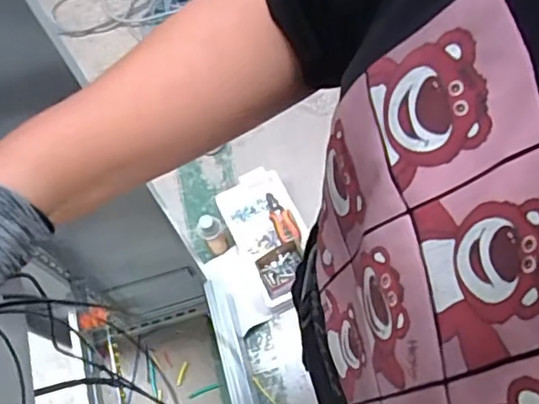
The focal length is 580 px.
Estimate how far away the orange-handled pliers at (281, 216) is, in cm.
150.2
